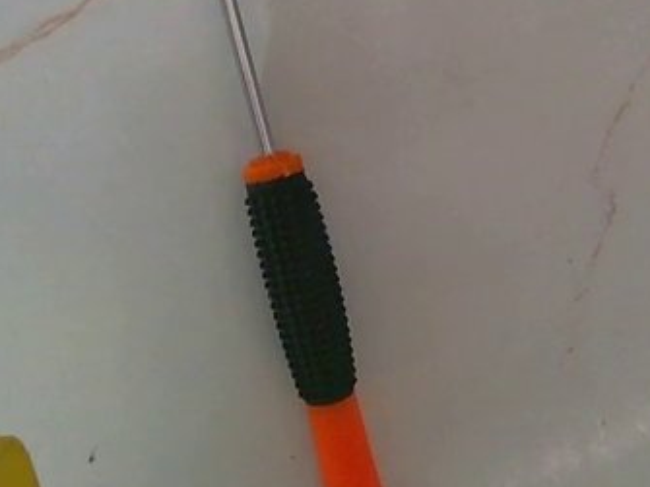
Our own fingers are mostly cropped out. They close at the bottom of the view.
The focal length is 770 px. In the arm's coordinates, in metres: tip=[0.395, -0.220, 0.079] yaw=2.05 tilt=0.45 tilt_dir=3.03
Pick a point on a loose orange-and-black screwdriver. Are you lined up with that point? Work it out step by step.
Loose orange-and-black screwdriver: pixel (303, 309)
Going straight down, the gripper lands at: (340, 362)
Error right in the image ≈ -0.007 m
Error up in the image ≈ 0.010 m
Image right, in the arm's axes = (cos(yaw), sin(yaw)) = (cos(2.05), sin(2.05)) = (-0.461, 0.887)
Image up, in the arm's axes = (-sin(yaw), cos(yaw)) = (-0.887, -0.461)
Move = error right × image right + error up × image up = -0.007 × (-0.461, 0.887) + 0.010 × (-0.887, -0.461) = (-0.006, -0.011) m
New position = tip + move = (0.395, -0.220) + (-0.006, -0.011) = (0.389, -0.231) m
Length of the move = √((-0.006)² + (-0.011)²) = 0.013 m
Lined up (within 0.02 m)? 0.013 < 0.02, so yes
